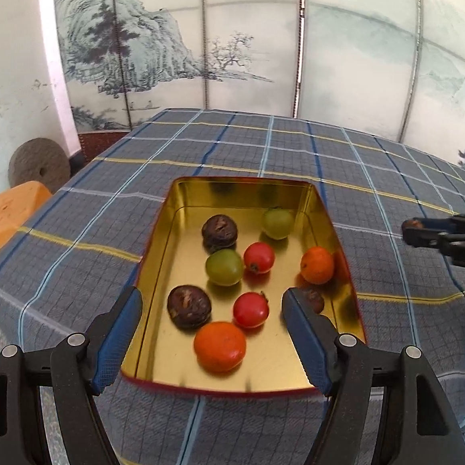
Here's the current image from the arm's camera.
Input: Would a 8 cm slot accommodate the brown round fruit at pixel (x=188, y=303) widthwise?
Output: yes
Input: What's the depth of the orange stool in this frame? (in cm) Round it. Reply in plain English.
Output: Maybe 61 cm.
